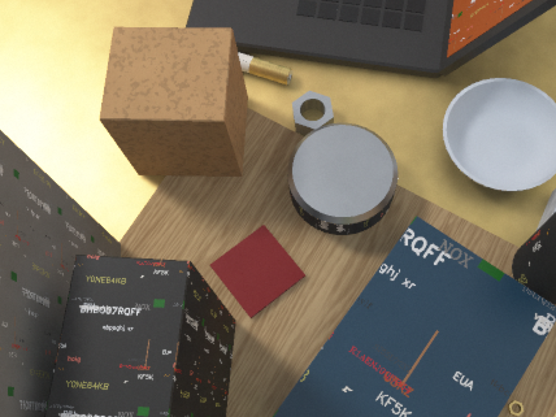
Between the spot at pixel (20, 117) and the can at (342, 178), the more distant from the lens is the spot at pixel (20, 117).
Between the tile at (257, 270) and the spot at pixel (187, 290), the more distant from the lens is the tile at (257, 270).
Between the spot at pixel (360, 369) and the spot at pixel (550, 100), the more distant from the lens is the spot at pixel (550, 100).
